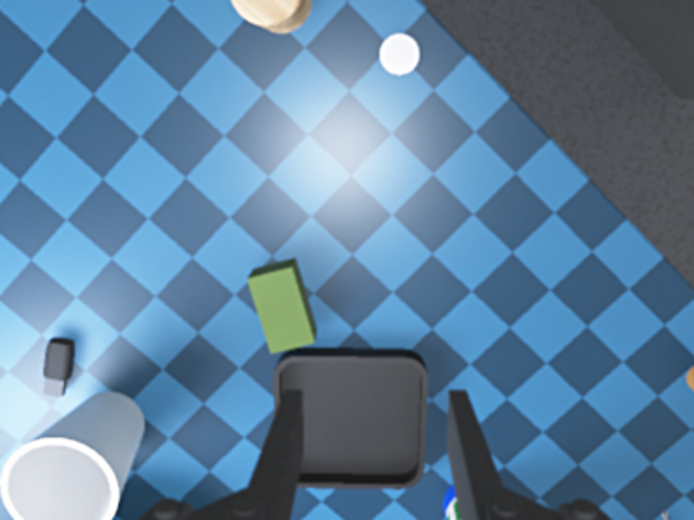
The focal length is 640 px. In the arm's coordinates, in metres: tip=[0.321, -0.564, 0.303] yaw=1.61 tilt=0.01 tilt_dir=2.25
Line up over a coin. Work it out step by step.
Coin: pixel (398, 53)
Where the gripper would land: (371, 223)
Gap right in the picture ≈ 0.017 m
Gap up in the picture ≈ 0.106 m
Picture right, in the arm's axes = (cos(yaw), sin(yaw)) = (cos(1.61), sin(1.61)) = (-0.039, 0.999)
Picture up, in the arm's axes = (-sin(yaw), cos(yaw)) = (-0.999, -0.039)
Move = gap right × picture right + gap up × picture up = 0.017 × (-0.039, 0.999) + 0.106 × (-0.999, -0.039) = (-0.107, 0.013) m
New position = tip + move = (0.321, -0.564) + (-0.107, 0.013) = (0.214, -0.551) m
Length of the move = √((-0.107)² + 0.013²) = 0.108 m
Already lined up (within 0.02 m)? 0.108 ≥ 0.02, so no
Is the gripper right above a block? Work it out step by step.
Block: pixel (282, 305)
Where the gripper would land: (371, 223)
Gap right in the picture ≈ -0.056 m
Gap up in the picture ≈ -0.048 m
Picture right, in the arm's axes = (cos(yaw), sin(yaw)) = (cos(1.61), sin(1.61)) = (-0.039, 0.999)
Picture up, in the arm's axes = (-sin(yaw), cos(yaw)) = (-0.999, -0.039)
Move = gap right × picture right + gap up × picture up = -0.056 × (-0.039, 0.999) + (-0.048) × (-0.999, -0.039) = (0.050, -0.054) m
New position = tip + move = (0.321, -0.564) + (0.050, -0.054) = (0.371, -0.618) m
Length of the move = √(0.050² + (-0.054)²) = 0.074 m
Lined up (within 0.02 m)? 0.074 ≥ 0.02, so no
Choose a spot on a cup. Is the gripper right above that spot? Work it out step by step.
Cup: pixel (68, 475)
Where the gripper would land: (371, 223)
Gap right in the picture ≈ -0.198 m
Gap up in the picture ≈ -0.160 m
Picture right, in the arm's axes = (cos(yaw), sin(yaw)) = (cos(1.61), sin(1.61)) = (-0.039, 0.999)
Picture up, in the arm's axes = (-sin(yaw), cos(yaw)) = (-0.999, -0.039)
Move = gap right × picture right + gap up × picture up = -0.198 × (-0.039, 0.999) + (-0.160) × (-0.999, -0.039) = (0.168, -0.192) m
New position = tip + move = (0.321, -0.564) + (0.168, -0.192) = (0.489, -0.756) m
Length of the move = √(0.168² + (-0.192)²) = 0.255 m
Lined up (within 0.02 m)? 0.255 ≥ 0.02, so no
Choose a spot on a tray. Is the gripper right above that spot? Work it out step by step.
Tray: pixel (359, 415)
Where the gripper would land: (371, 223)
Gap right in the picture ≈ -0.008 m
Gap up in the picture ≈ -0.137 m
Picture right, in the arm's axes = (cos(yaw), sin(yaw)) = (cos(1.61), sin(1.61)) = (-0.039, 0.999)
Picture up, in the arm's axes = (-sin(yaw), cos(yaw)) = (-0.999, -0.039)
Move = gap right × picture right + gap up × picture up = -0.008 × (-0.039, 0.999) + (-0.137) × (-0.999, -0.039) = (0.137, -0.003) m
New position = tip + move = (0.321, -0.564) + (0.137, -0.003) = (0.458, -0.567) m
Length of the move = √(0.137² + (-0.003)²) = 0.137 m
Lined up (within 0.02 m)? 0.137 ≥ 0.02, so no
